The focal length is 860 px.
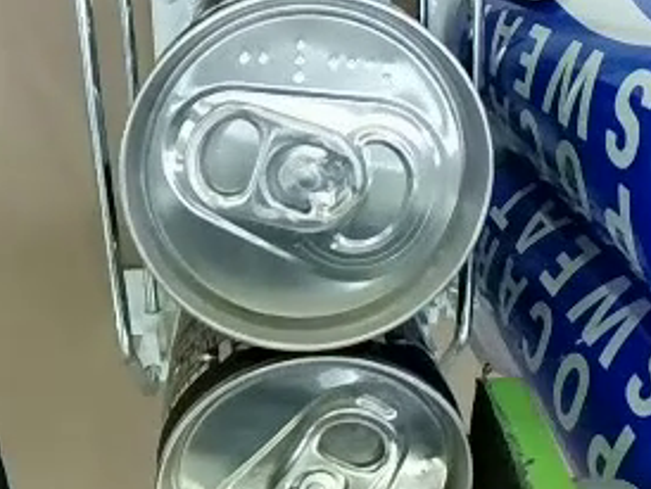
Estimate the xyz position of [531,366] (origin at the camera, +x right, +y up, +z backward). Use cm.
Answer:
(4.4, -2.6, -18.1)

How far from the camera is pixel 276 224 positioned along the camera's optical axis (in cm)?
12.0

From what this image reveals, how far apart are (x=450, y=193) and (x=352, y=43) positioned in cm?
2.5

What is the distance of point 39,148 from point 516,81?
0.140 metres

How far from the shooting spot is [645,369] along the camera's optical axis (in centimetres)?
13.8

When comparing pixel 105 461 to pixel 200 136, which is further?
pixel 105 461

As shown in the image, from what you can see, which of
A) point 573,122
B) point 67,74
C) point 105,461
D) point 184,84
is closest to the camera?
point 184,84

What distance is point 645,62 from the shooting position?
123 mm

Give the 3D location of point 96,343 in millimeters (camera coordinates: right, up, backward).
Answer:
(-72, -32, -265)

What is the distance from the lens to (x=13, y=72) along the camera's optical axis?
231 millimetres

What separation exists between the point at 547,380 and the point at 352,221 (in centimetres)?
7.0

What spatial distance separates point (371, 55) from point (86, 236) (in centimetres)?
15.9

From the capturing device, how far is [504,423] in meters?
0.138

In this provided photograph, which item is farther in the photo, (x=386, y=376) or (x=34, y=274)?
(x=34, y=274)

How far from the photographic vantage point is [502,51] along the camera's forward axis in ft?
0.602

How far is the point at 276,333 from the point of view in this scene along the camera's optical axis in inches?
4.97

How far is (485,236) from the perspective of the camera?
0.697 ft
